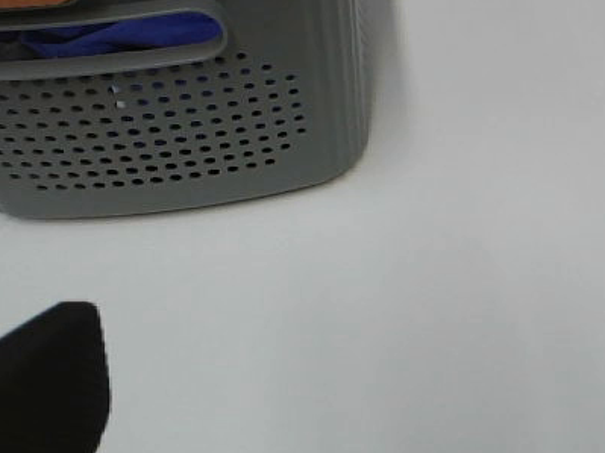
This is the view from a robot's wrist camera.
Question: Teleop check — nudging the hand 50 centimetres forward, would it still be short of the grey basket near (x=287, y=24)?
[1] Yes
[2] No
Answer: 2

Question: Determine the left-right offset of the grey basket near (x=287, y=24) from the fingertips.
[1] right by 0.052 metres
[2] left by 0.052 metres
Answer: 2

